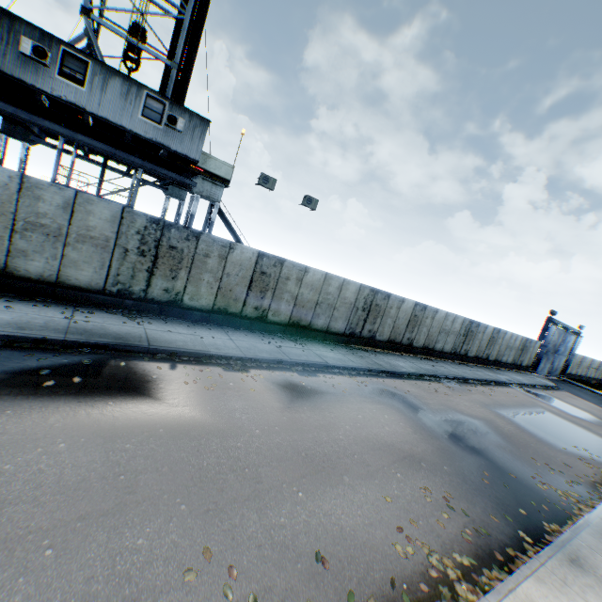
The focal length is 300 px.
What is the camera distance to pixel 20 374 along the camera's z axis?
228 inches

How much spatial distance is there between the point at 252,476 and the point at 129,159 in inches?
550

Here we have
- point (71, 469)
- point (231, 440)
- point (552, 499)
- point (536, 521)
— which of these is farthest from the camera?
point (552, 499)

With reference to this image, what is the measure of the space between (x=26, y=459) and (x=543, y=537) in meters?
9.29

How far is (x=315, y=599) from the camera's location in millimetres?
3592

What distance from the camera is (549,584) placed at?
4.71 meters

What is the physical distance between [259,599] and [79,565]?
1963mm

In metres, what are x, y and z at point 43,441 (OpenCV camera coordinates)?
(-3.85, 2.10, 4.50)

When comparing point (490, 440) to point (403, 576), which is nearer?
point (403, 576)

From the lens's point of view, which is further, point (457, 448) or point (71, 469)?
point (457, 448)

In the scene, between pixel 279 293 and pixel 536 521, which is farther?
pixel 279 293

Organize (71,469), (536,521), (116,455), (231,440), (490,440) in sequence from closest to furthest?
(71,469), (116,455), (231,440), (536,521), (490,440)

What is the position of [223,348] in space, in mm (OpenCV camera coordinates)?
(-2582, 1581, 10016)

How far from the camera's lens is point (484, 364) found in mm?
25828

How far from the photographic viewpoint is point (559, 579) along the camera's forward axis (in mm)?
4867

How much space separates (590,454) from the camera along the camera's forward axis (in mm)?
12273

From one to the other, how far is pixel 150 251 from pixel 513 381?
2575cm

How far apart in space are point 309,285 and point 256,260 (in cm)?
301

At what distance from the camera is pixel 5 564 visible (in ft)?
9.78

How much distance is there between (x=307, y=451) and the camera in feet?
20.8

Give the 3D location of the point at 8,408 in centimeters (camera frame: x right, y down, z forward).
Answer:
(-475, 175, 490)

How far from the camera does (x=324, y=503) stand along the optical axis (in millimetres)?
5105

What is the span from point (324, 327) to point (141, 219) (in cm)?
939
